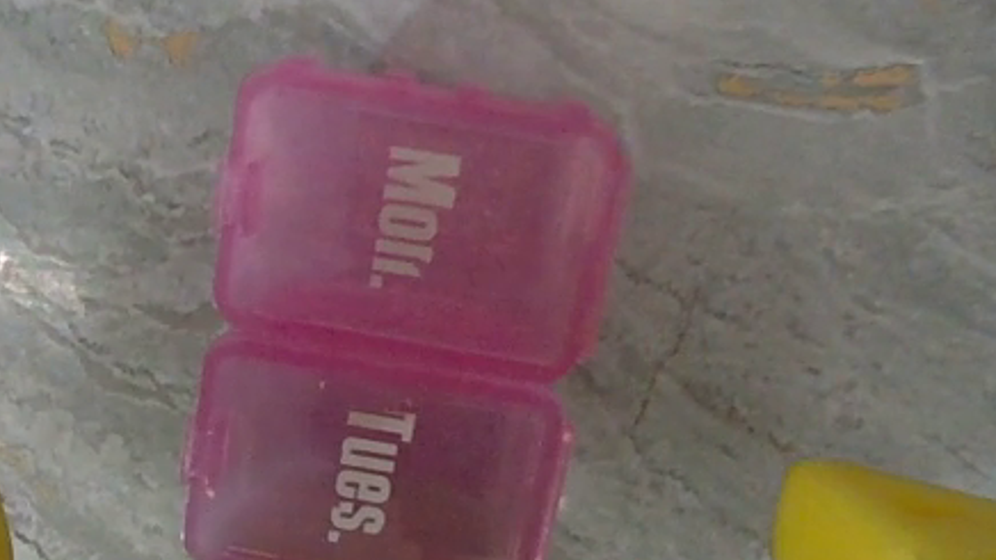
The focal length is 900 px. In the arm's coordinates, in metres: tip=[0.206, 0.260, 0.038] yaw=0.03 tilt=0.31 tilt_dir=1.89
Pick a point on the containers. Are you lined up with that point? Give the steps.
Containers: pixel (412, 243)
Where the gripper would land: (394, 502)
Error right in the image ~ 0.002 m
Error up in the image ~ 0.029 m
Image right, in the arm's axes = (cos(yaw), sin(yaw)) = (cos(0.03), sin(0.03)) = (1.000, 0.030)
Image up, in the arm's axes = (-sin(yaw), cos(yaw)) = (-0.030, 1.000)
Move = error right * image right + error up * image up = 0.002 * (1.000, 0.030) + 0.029 * (-0.030, 1.000) = (0.001, 0.029) m
Target = tip + move = (0.206, 0.260) + (0.001, 0.029) = (0.207, 0.289) m
Length of the move = sqrt(0.001**2 + 0.029**2) = 0.029 m
Lined up (within 0.02 m)? 0.029 >= 0.02, so no
